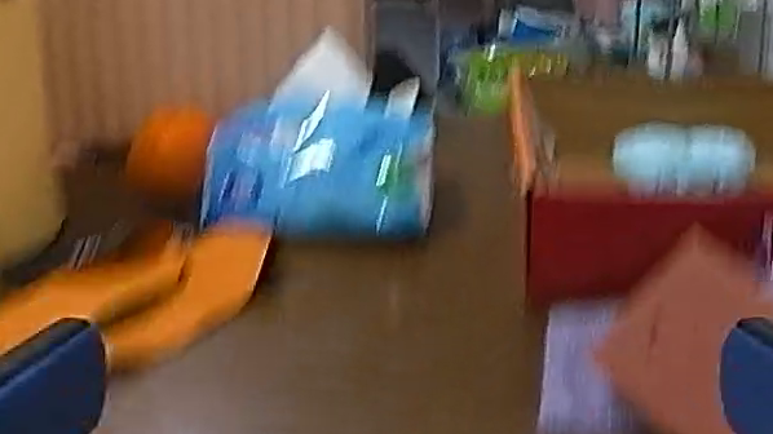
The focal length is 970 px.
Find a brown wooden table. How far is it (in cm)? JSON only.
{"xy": [370, 390], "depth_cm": 41.7}
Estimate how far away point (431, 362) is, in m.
0.441
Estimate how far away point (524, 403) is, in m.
0.406
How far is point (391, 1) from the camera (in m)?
4.956
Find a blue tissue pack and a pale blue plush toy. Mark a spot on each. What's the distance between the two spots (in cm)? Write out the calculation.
Blue tissue pack: at (325, 163), depth ≈ 55.5 cm
Pale blue plush toy: at (683, 154), depth ≈ 60.8 cm
Offset in the image plane ≈ 22.4 cm
Depth offset = 60.8 - 55.5 = 5.3 cm
Straight-line distance = √(offset in the image plane² + depth offset²) = √(22.4² + 5.3²) = 23.0 cm
